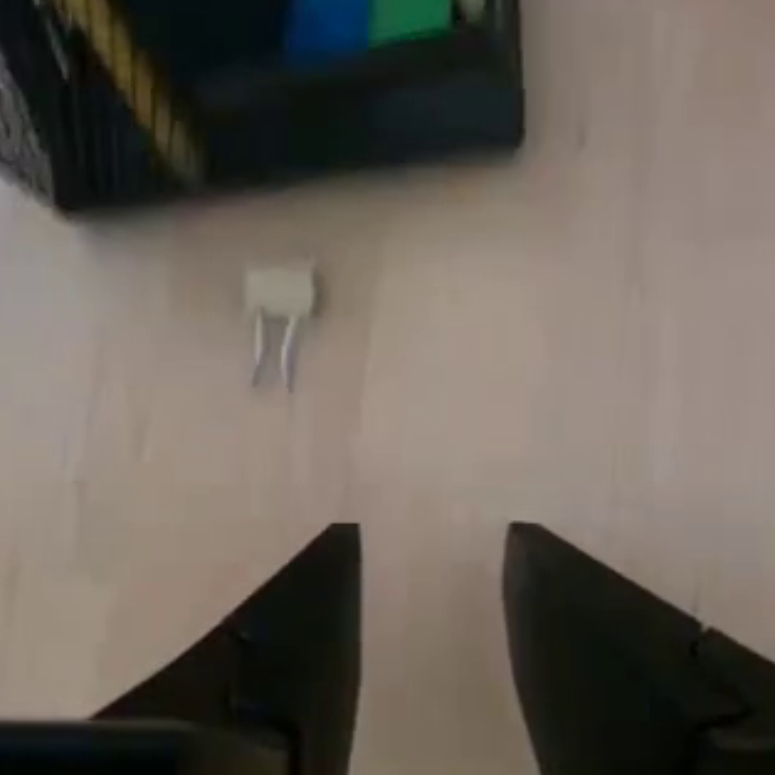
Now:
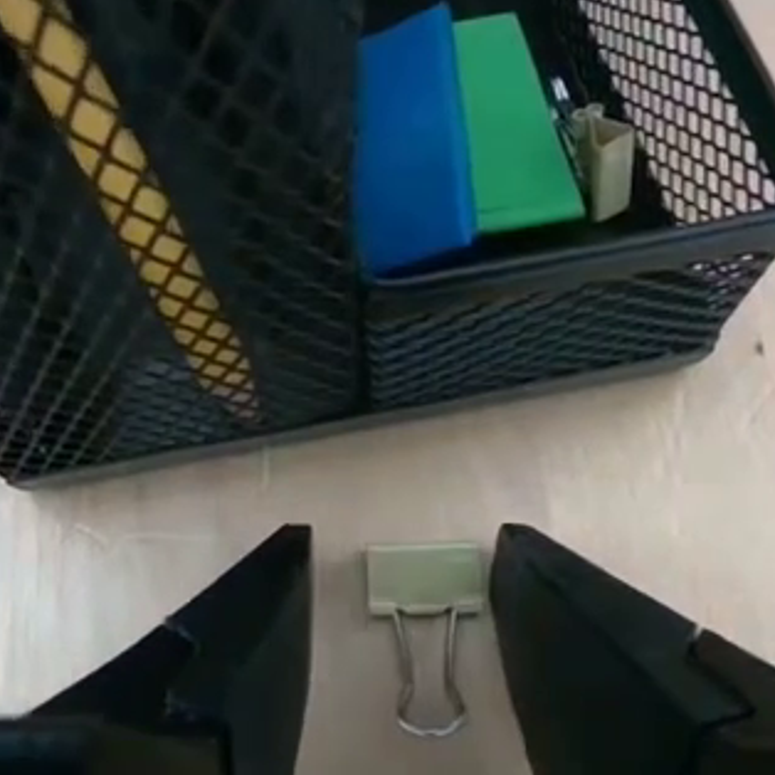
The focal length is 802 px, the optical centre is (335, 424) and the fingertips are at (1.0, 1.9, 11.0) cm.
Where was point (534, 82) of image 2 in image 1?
out of view
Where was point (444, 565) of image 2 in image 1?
[293, 284]
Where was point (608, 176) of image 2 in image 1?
out of view
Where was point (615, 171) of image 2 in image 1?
out of view
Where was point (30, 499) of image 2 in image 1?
[70, 225]
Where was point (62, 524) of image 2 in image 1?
[88, 243]
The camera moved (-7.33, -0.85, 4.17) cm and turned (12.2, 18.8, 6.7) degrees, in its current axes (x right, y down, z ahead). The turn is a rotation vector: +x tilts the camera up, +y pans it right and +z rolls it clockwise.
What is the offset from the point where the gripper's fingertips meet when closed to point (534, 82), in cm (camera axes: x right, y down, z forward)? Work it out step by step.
In image 1: out of view, so can't triangulate
Depth by eye ~ 12.9 cm
Right of the camera = (x - centre x) * depth / focal length = (534 - 335) * 12.9 / 802 = 3.2 cm
Down from the camera = (y - centre y) * depth / focal length = (82 - 424) * 12.9 / 802 = -5.5 cm
From the fingertips = (right, down, depth) - fingertips = (3.2, -5.5, 12.9) - (1.0, 1.9, 11.0) = (2.2, -7.4, 1.9) cm
Between the fingers? no
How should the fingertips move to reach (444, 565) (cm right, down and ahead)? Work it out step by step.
In image 1: (293, 284)
Lens distortion: small
With the camera's turn undone = (293, 284) rotated by (-12.2, -18.8, -6.7) degrees = (9, 476)
Disparity in x = 9 - 444 = -435 px
Pixels from centre = 9 - 335 = -326 px
Depth = (focal length * move right - pixels from centre * move ahead) / disparity = (802 * (-7.33) - (-326) * 4.17) / (-435) = (-5878.66 - (-1359.42)) / (-435) = -4519.24 / (-435) = 10.4 cm
Right of the camera = (x - centre x) * depth / focal length = (444 - 335) * 10.4 / 802 = 1.4 cm
Down from the camera = (y - centre y) * depth / focal length = (565 - 424) * 10.4 / 802 = 1.8 cm
From the fingertips = (right, down, depth) - fingertips = (1.4, 1.8, 10.4) - (1.0, 1.9, 11.0) = (0.4, -0.1, -0.6) cm
Between the fingers? yes
